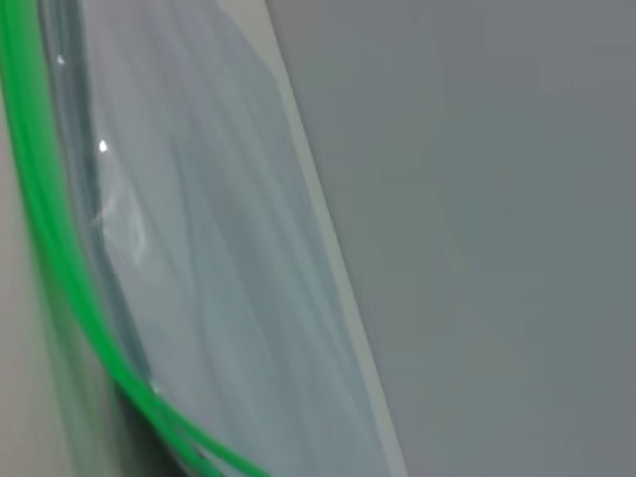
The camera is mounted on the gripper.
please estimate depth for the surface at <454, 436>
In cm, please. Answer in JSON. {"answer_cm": 44.8}
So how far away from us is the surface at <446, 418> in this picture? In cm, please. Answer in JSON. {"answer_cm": 45.0}
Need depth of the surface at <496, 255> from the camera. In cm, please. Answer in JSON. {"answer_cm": 45.1}
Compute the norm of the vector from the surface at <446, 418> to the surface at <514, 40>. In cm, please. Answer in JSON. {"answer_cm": 17.3}
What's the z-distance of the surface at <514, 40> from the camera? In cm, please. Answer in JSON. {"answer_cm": 45.3}
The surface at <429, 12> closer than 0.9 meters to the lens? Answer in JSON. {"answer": true}
